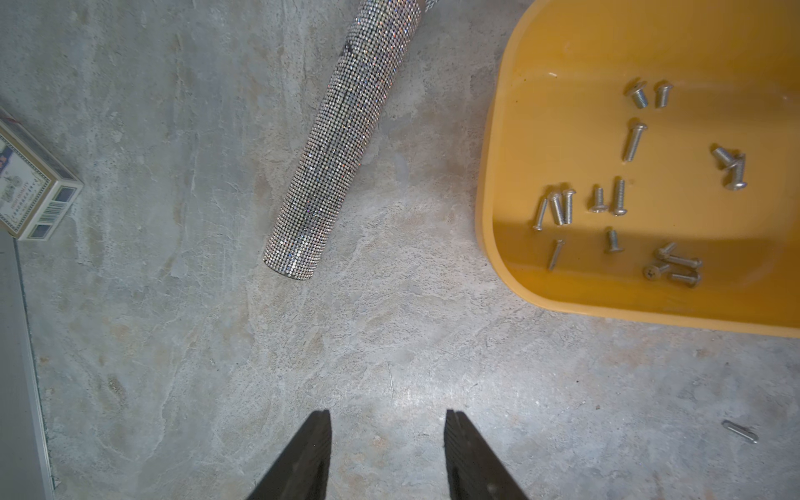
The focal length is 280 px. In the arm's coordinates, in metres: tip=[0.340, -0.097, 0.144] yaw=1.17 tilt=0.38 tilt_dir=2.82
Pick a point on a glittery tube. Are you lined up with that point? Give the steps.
Glittery tube: at (342, 143)
Where the gripper would land: (396, 311)
Gap right in the image ~ -0.034 m
Gap up in the image ~ 0.113 m
Image right, in the arm's axes = (cos(yaw), sin(yaw)) = (cos(1.17), sin(1.17)) = (0.390, 0.921)
Image up, in the arm's axes = (-sin(yaw), cos(yaw)) = (-0.921, 0.390)
Move = gap right * image right + gap up * image up = -0.034 * (0.390, 0.921) + 0.113 * (-0.921, 0.390) = (-0.117, 0.013) m
New position = tip + move = (0.340, -0.097) + (-0.117, 0.013) = (0.223, -0.084) m
Distance to move = sqrt((-0.117)**2 + 0.013**2) = 0.118 m
Lined up (within 0.02 m)? 0.118 >= 0.02, so no
